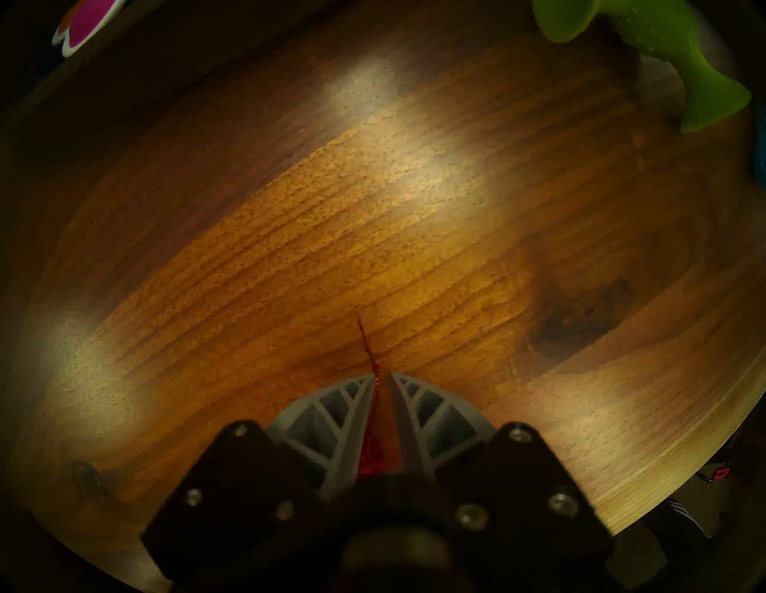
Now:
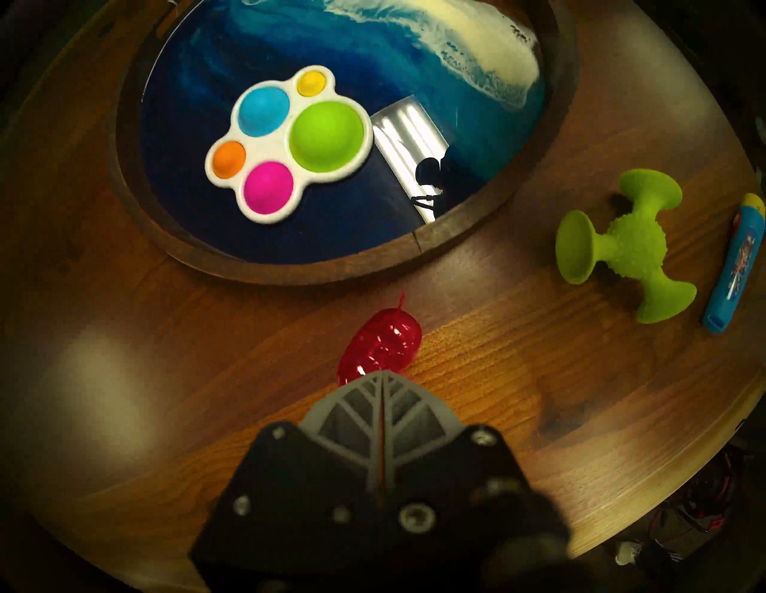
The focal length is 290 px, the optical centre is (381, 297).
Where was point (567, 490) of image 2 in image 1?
[584, 450]
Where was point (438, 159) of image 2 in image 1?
out of view
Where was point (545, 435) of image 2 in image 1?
[543, 350]
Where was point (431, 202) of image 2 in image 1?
out of view
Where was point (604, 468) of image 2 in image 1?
[645, 408]
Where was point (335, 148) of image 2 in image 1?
out of view
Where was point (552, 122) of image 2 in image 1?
out of view
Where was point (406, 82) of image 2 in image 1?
out of view
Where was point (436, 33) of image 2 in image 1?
out of view
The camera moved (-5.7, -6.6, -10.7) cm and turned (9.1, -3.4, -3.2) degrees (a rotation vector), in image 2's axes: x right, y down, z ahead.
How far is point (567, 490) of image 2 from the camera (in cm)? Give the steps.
Same point in image 1: (584, 450)
Lens distortion: too large to triangulate
Depth ≈ 21.0 cm
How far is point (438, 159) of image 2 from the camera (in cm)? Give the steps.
Same point in image 1: out of view, so can't triangulate
Depth ≈ 21.5 cm
